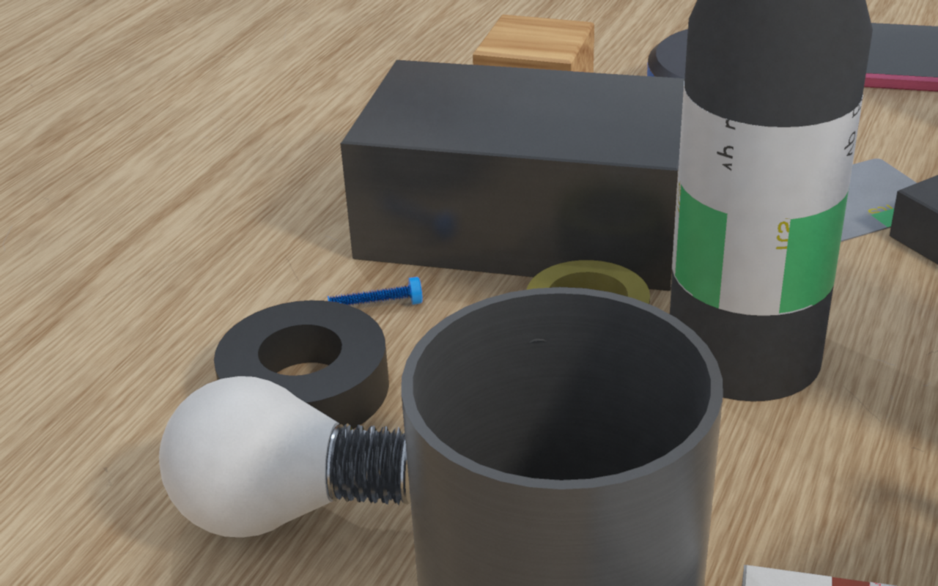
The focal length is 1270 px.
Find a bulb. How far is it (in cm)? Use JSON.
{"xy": [271, 458], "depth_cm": 40.1}
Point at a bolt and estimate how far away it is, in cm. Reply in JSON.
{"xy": [386, 294], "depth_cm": 53.3}
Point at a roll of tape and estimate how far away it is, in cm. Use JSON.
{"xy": [314, 343], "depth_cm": 50.2}
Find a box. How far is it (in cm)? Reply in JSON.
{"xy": [515, 170], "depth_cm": 52.2}
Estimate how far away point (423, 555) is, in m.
0.343
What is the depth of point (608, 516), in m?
0.302
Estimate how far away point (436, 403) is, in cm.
35.8
